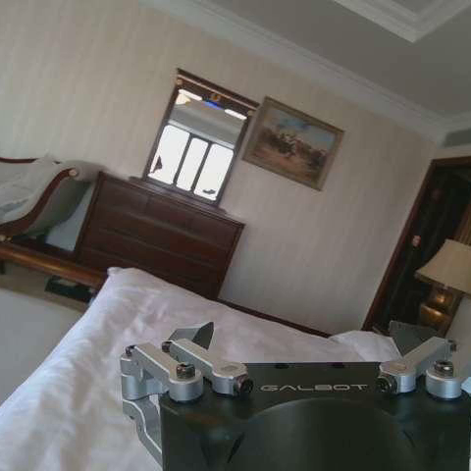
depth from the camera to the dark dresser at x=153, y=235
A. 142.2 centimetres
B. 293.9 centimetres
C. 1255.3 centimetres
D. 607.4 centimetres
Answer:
B.
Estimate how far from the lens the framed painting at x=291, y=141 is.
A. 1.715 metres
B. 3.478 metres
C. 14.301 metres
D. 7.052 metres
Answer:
B.
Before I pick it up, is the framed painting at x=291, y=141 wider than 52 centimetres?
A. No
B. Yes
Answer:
B.
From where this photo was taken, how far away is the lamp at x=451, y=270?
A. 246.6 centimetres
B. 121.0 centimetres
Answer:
A.
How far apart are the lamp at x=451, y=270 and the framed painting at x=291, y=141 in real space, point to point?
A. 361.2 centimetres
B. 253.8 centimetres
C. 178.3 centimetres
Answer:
C.
